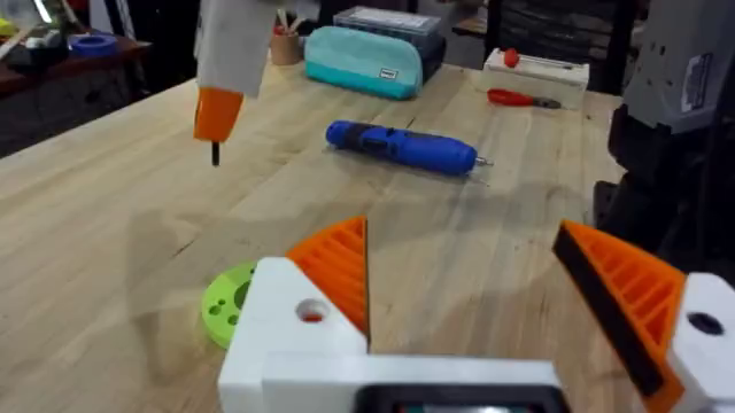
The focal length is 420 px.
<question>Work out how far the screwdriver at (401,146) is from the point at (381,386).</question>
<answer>About 19.1 inches apart.</answer>
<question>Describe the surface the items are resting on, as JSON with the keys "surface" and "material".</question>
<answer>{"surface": "tabletop", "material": "light wood"}</answer>
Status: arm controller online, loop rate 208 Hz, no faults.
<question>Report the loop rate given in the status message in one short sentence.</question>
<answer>The loop rate is 208 Hz.</answer>
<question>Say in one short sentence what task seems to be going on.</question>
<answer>A robot seems to be getting ready to handle items on a workbench, though the exact task isn't clear.</answer>
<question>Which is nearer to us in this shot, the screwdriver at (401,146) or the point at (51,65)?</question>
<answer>Going with the screwdriver at (401,146).</answer>
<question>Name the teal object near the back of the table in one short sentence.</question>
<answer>It looks like a zippered pouch or pencil case.</answer>
